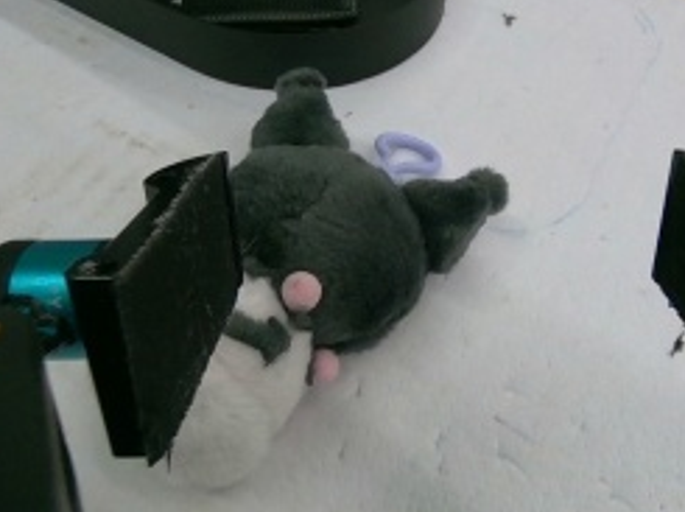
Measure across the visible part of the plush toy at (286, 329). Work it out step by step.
Actual size ≈ 9.2 cm
Endpoints: (201, 482), (376, 169)
Apparent size = √((376 − 201)² + (482 − 169)²) = 359 px
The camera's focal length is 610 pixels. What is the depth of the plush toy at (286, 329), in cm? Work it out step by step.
Distance from the camera = focal length × actual size / apparent size = 610 × 9.2 / 359 = 15.6 cm
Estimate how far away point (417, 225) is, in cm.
18.1
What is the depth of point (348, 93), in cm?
26.6
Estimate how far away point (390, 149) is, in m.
0.242
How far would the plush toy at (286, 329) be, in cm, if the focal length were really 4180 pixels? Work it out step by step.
Distance from the camera = focal length × actual size / apparent size = 4180 × 9.2 / 359 = 107.1 cm
